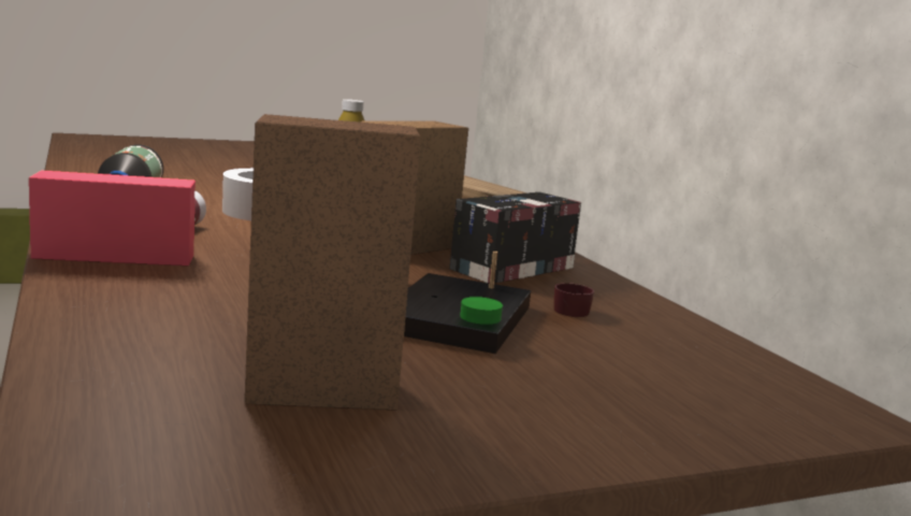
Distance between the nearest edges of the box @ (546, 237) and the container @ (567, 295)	3.3 inches
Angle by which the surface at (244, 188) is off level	90 degrees
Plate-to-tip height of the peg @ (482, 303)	0.5 inches
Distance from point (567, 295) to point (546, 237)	5.7 inches
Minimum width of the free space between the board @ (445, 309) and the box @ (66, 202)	8.9 inches
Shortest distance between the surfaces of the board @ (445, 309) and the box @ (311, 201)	3.7 inches
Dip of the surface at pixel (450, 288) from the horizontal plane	0 degrees
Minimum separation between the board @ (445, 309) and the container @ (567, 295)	0.9 inches
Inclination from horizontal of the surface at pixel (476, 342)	90 degrees
